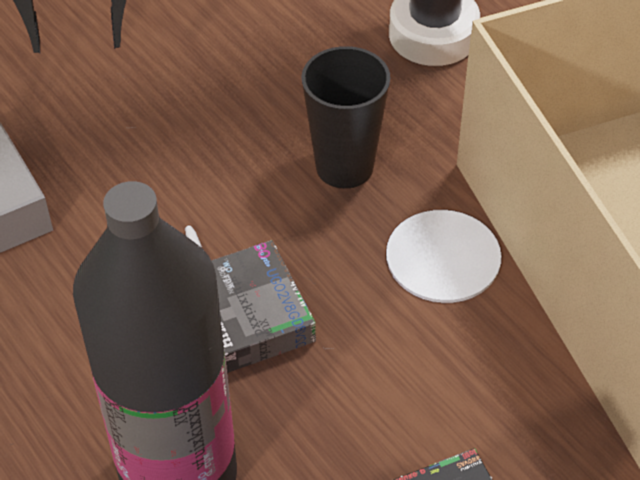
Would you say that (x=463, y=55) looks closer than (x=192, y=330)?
No

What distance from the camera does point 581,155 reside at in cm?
119.8

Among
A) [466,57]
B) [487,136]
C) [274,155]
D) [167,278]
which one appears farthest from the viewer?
[466,57]

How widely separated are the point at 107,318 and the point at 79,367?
282 mm

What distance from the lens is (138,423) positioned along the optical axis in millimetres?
870

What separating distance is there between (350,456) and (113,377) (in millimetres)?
246

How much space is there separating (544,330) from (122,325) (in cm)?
41.6

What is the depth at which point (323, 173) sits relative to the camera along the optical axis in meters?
1.173

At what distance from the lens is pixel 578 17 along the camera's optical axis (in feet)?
3.611

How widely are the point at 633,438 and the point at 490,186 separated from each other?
0.250m

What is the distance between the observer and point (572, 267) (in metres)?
1.016

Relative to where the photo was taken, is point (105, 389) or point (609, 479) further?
point (609, 479)

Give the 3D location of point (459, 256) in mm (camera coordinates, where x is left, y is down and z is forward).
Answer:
(-117, 14, 1126)

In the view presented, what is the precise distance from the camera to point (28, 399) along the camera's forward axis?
1045 mm

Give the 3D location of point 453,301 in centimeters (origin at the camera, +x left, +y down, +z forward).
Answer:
(-10.9, 5.0, 110.0)

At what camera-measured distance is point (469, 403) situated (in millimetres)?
1041

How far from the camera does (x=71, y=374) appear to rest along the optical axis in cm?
106.0
